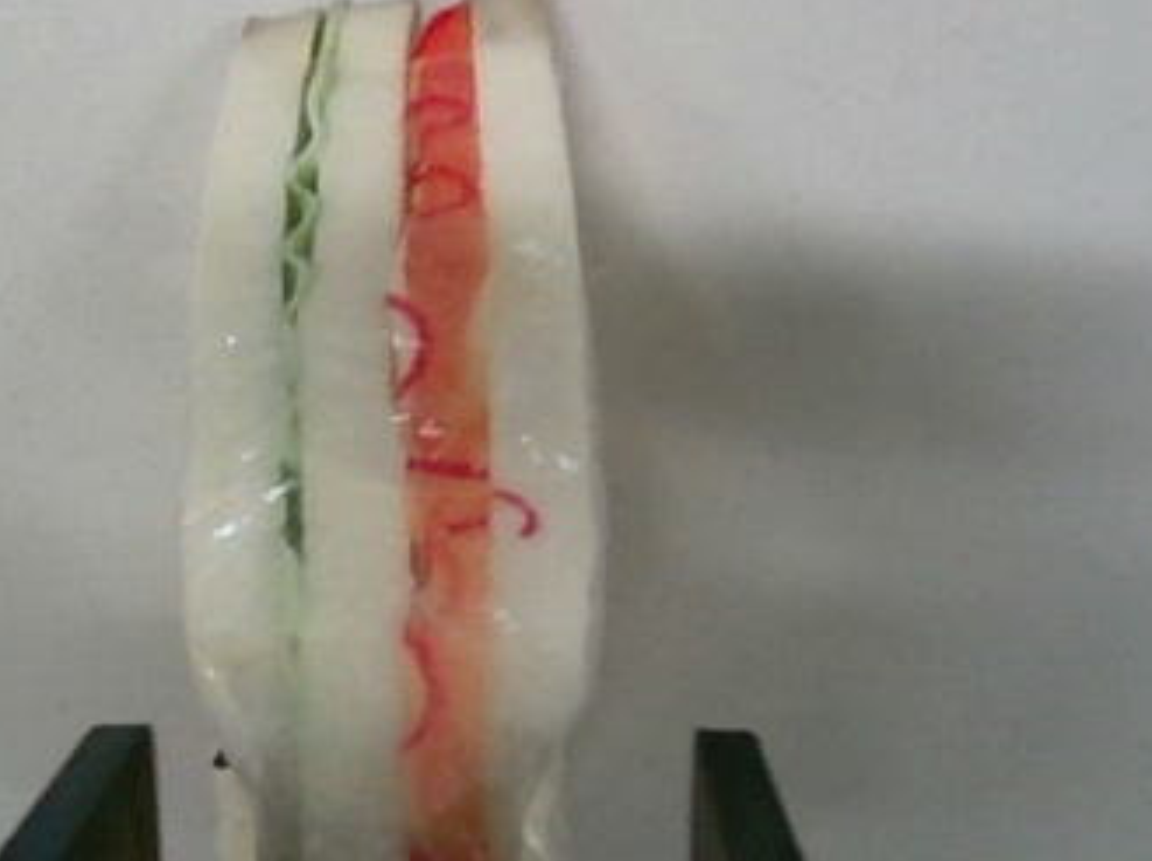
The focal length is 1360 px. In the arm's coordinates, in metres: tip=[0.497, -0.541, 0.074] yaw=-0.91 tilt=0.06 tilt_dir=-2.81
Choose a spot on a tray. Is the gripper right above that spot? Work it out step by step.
Tray: at (1101, 29)
Where the gripper would land: (430, 781)
Error right in the image ≈ 0.101 m
Error up in the image ≈ 0.087 m
Image right, in the arm's axes = (cos(yaw), sin(yaw)) = (cos(-0.91), sin(-0.91)) = (0.614, -0.790)
Image up, in the arm's axes = (-sin(yaw), cos(yaw)) = (0.790, 0.614)
Move = error right × image right + error up × image up = 0.101 × (0.614, -0.790) + 0.087 × (0.790, 0.614) = (0.131, -0.026) m
New position = tip + move = (0.497, -0.541) + (0.131, -0.026) = (0.628, -0.567) m
Length of the move = √(0.131² + (-0.026)²) = 0.134 m
Lined up (within 0.02 m)? 0.134 ≥ 0.02, so no
